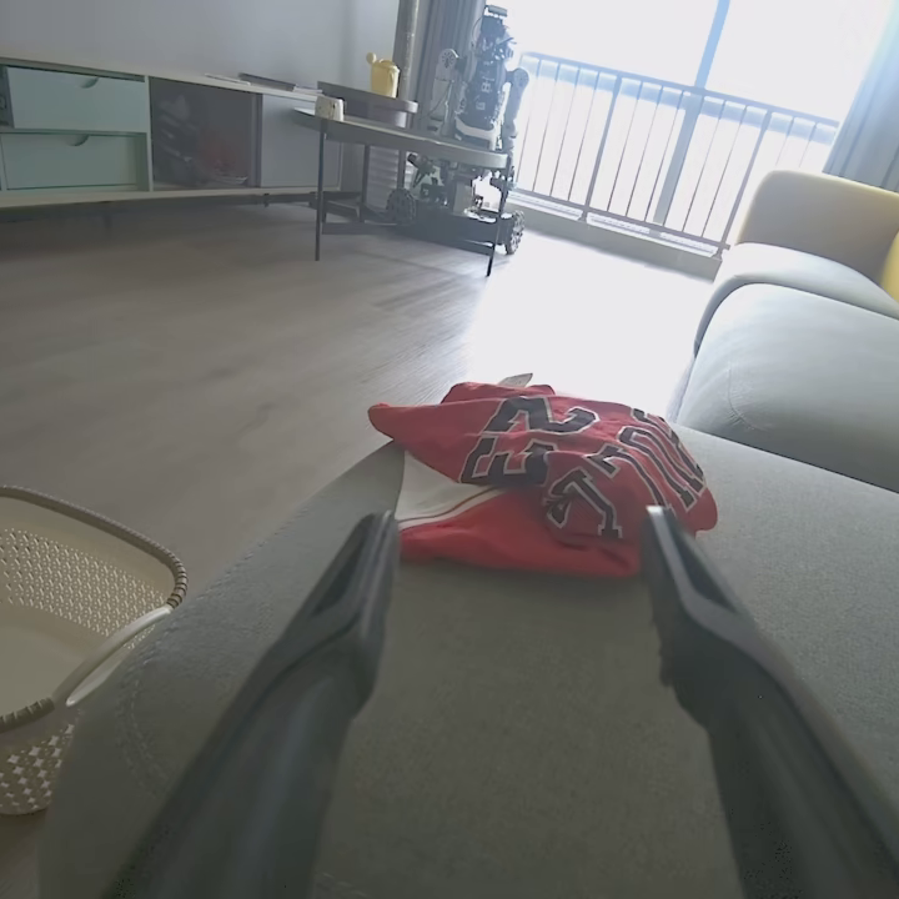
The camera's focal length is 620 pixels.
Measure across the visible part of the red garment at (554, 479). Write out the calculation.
True size ≈ 19.2 cm
Edge pixels: (406, 471), (705, 489)
Apparent size = √((705 − 406)² + (489 − 471)²) = 300 px
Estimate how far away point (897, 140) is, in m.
2.618
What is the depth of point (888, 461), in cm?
68.7
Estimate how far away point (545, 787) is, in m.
0.236
